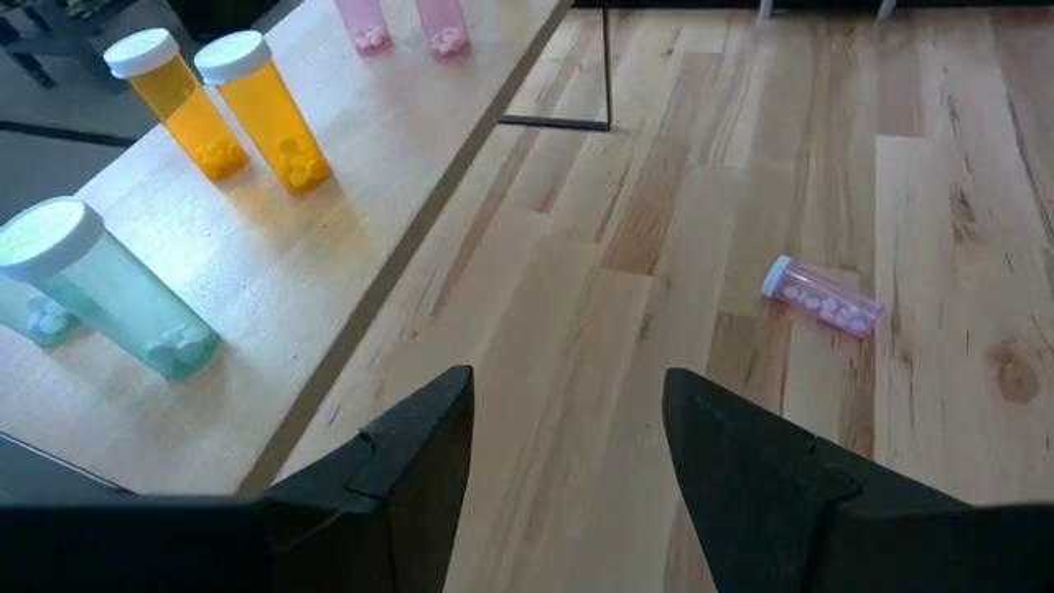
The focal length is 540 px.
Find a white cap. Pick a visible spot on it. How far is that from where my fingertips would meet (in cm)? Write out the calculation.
Where the fingertips would meet: pixel (580, 394), depth ≈ 11.0 cm
White cap: pixel (149, 48), depth ≈ 21.1 cm
Ahead = object depth - fingertip depth = 21.1 - 11.0 = 10.1 cm
Right of the fingertips ≈ -16.3 cm
Down from the fingertips ≈ -12.0 cm
Straight-line distance = √(ahead² + right² + down²) = √(10.1² + (-16.3)² + (-12.0)²) = 22.6 cm
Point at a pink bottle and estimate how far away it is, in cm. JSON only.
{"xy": [796, 285], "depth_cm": 32.0}
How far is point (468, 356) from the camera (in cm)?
34.7
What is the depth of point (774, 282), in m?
0.317
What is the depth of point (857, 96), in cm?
43.8
